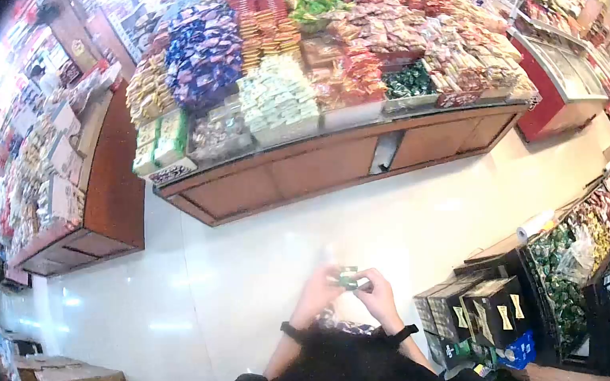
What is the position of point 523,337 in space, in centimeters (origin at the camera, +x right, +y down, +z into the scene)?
(92.3, 63.2, 57.3)

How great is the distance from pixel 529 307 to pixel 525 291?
0.081 meters

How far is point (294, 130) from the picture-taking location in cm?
104.6

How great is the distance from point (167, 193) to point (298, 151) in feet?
2.529

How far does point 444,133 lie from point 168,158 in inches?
62.32

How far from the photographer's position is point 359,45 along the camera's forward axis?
3.089ft

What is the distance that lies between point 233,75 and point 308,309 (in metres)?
0.961

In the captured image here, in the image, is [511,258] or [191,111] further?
[191,111]

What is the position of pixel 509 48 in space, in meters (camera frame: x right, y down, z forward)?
(1.211, -0.908, 0.895)

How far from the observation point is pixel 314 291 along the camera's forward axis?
482 millimetres

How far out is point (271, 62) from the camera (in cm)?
88.7

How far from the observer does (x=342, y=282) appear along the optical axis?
0.527m

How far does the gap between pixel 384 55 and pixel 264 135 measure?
26.03 inches

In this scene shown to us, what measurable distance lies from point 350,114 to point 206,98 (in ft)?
2.195

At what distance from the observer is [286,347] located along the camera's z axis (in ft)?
1.362

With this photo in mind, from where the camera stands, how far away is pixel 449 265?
1.894 metres

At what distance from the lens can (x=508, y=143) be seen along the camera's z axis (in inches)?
67.73

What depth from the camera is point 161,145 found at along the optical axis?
96.1 centimetres

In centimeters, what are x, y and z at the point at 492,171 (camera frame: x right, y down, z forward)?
(175.4, -20.2, 180.0)
